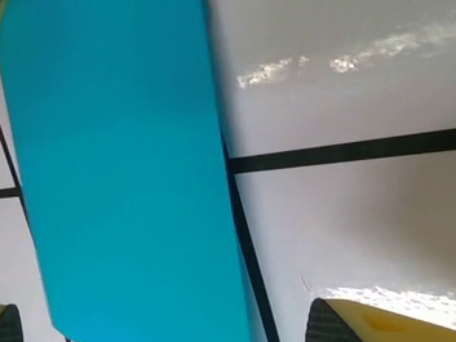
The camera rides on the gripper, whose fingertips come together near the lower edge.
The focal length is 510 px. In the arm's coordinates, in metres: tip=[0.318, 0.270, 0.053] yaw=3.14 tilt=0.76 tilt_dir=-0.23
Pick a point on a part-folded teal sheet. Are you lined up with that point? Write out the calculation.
Part-folded teal sheet: pixel (103, 49)
Spot straight below the gripper: (281, 243)
Offset right in the image ≈ -0.057 m
Offset up in the image ≈ 0.042 m
Image right, in the arm's axes = (cos(yaw), sin(yaw)) = (cos(3.14), sin(3.14)) = (-1.000, 0.002)
Image up, in the arm's axes = (-sin(yaw), cos(yaw)) = (-0.002, -1.000)
Move = offset right × image right + offset up × image up = -0.057 × (-1.000, 0.002) + 0.042 × (-0.002, -1.000) = (0.057, -0.042) m
Target = tip + move = (0.318, 0.270) + (0.057, -0.042) = (0.375, 0.228) m
Distance to move = √(0.057² + (-0.042)²) = 0.071 m
Lined up (within 0.02 m)? 0.071 ≥ 0.02, so no
